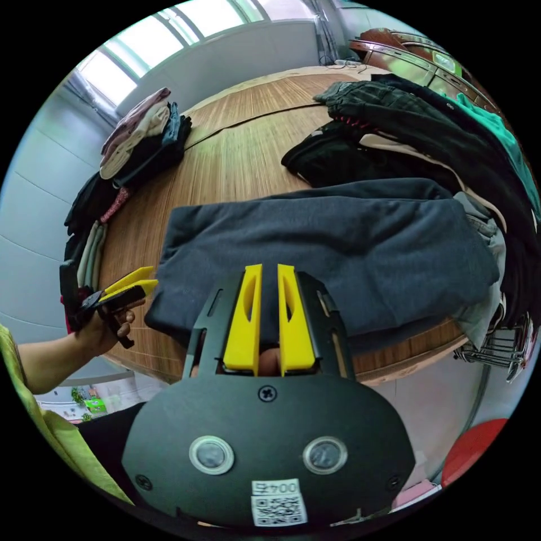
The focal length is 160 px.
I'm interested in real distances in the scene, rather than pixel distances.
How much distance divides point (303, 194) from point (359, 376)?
302 mm

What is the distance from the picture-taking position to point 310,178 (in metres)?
0.270

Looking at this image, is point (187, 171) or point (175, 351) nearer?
point (175, 351)

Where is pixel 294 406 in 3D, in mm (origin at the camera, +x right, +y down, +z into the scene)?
(7, 44, 42)

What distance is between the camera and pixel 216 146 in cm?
40.8

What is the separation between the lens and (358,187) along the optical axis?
8.21 inches

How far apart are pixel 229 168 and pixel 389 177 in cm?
38.3

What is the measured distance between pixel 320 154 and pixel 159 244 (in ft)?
1.494

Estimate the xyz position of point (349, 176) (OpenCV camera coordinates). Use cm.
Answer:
(14.6, -18.7, 24.5)

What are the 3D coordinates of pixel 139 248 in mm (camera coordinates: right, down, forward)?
(-433, -83, 402)

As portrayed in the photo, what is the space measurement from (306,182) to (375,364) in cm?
35.0

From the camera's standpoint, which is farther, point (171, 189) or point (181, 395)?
point (171, 189)

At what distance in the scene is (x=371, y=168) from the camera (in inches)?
9.17

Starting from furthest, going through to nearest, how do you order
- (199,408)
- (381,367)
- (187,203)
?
(187,203), (381,367), (199,408)

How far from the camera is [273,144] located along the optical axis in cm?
33.9

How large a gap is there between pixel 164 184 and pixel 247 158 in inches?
13.46

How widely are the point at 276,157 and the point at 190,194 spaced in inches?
10.12

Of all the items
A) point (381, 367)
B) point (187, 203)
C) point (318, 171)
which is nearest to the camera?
point (381, 367)

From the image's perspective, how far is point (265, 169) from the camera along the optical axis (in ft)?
1.061

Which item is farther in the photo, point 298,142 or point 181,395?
point 298,142

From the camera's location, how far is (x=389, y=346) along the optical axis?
18.3cm

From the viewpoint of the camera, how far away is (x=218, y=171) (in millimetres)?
368

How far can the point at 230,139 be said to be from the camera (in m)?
0.395
